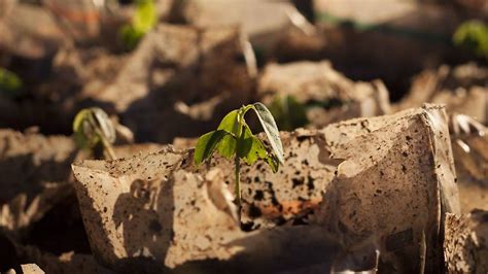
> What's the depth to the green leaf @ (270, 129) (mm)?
Approximately 460 millimeters.
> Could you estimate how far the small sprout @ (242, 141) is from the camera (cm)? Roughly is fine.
It's roughly 46 centimeters from the lens.
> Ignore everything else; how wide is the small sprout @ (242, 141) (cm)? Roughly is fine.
That'd be about 3 centimeters.
